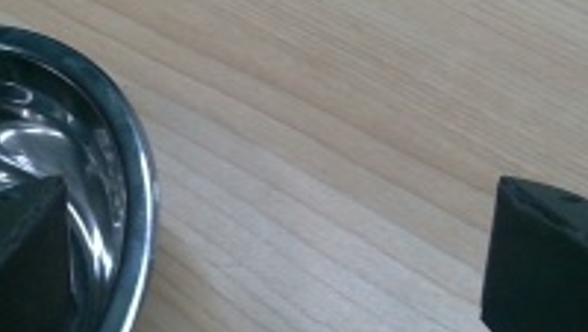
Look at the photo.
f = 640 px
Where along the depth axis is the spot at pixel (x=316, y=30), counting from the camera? 22.0cm or so.
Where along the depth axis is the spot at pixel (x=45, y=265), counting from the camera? 8.4cm or so.
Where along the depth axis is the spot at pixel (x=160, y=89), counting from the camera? 21.2cm or so.
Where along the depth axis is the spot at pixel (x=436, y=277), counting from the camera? 17.0cm or so.
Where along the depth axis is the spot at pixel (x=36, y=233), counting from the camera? 8.2cm or so.
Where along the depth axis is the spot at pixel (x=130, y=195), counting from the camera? 13.6cm or so.
